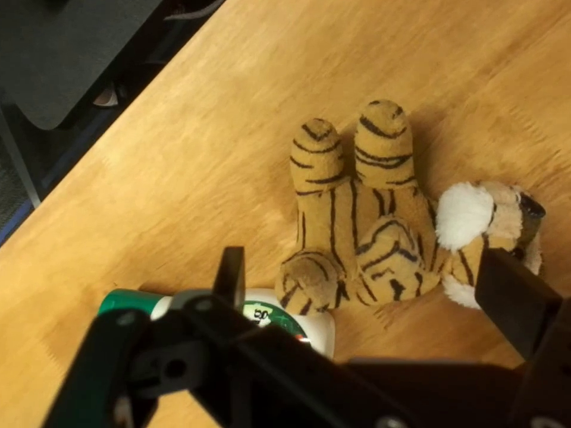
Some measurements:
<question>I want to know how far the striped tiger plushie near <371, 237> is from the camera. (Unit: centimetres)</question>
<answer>17.6 cm.</answer>
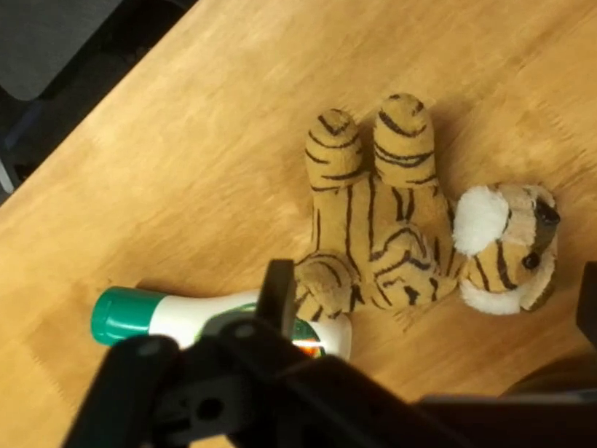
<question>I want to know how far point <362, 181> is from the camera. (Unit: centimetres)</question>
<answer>26.5 cm.</answer>
